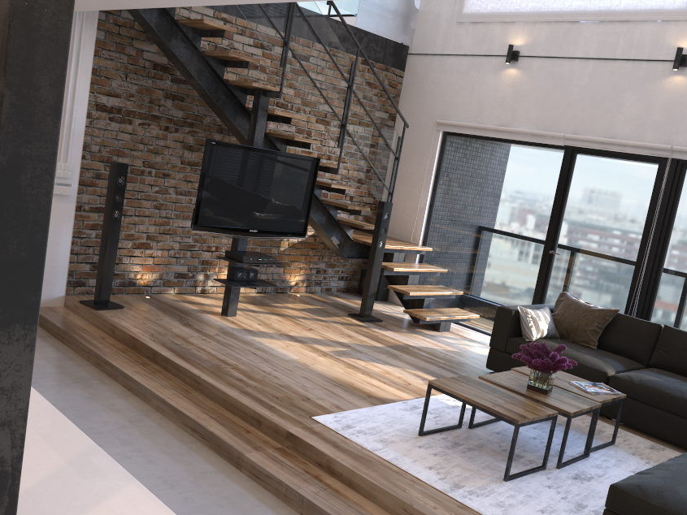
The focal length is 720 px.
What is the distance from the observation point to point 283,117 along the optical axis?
6425 mm

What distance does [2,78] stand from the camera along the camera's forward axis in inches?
46.8

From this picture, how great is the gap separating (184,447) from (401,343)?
2843mm

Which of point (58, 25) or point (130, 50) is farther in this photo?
point (130, 50)

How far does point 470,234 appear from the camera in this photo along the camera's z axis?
7.75m

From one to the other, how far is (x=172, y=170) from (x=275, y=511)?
12.8 ft

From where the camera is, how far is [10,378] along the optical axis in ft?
4.25

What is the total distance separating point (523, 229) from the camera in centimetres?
728

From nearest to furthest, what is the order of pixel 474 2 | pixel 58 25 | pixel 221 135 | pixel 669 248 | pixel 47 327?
pixel 58 25
pixel 47 327
pixel 669 248
pixel 221 135
pixel 474 2

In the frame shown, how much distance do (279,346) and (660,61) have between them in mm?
4124

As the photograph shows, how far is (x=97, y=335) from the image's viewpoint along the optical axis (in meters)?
5.57

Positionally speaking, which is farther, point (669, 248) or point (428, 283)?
point (428, 283)

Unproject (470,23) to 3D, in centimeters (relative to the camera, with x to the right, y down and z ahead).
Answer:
(137, -252, 775)

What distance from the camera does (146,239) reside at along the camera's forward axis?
6.63 m

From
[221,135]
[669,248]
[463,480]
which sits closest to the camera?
[463,480]

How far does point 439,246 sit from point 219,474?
4.73 meters

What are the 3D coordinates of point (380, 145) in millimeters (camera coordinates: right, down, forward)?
(358, -1089, 7032)

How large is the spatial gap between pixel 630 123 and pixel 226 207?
12.0 feet

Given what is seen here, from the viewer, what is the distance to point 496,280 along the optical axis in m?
7.50

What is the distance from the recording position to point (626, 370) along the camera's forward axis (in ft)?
18.1

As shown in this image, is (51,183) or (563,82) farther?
(563,82)

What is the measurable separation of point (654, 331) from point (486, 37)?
3.59m

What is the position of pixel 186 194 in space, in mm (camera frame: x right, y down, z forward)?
(-1468, -589, 6807)
